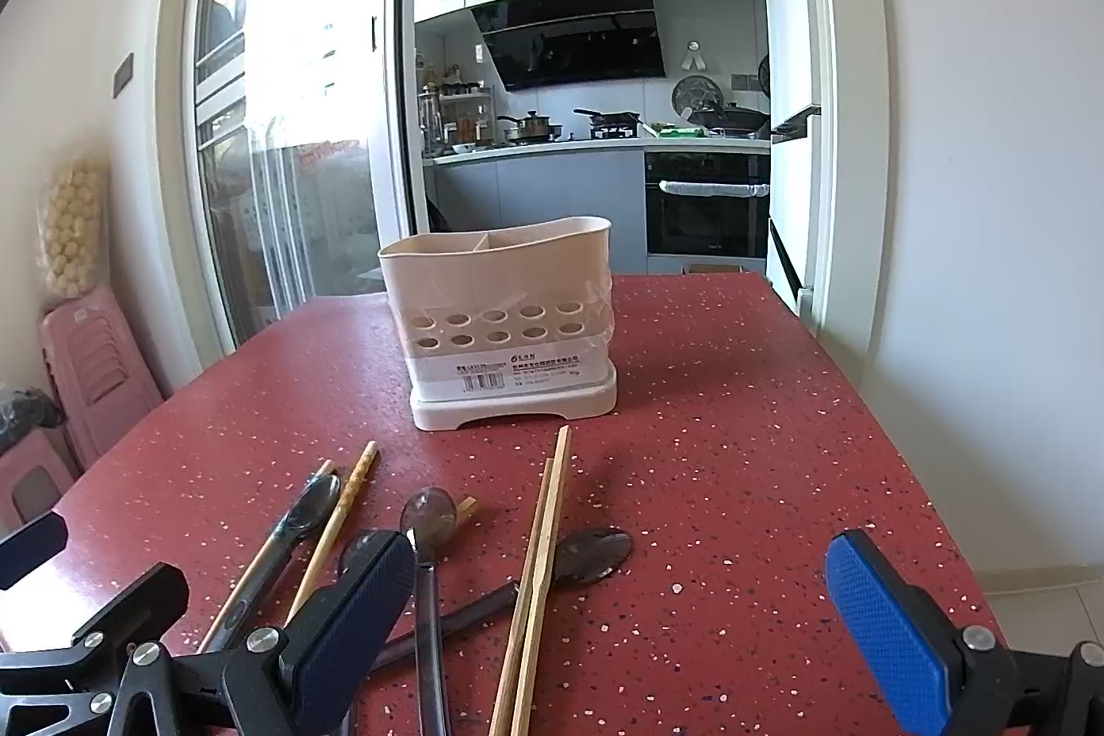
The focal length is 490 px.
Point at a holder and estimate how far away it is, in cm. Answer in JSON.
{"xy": [496, 322], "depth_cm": 30.6}
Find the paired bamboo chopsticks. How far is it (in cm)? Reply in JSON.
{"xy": [528, 615], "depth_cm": 18.9}
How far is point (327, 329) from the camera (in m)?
0.566
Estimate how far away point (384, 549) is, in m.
0.092
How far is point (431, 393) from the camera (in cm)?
32.7
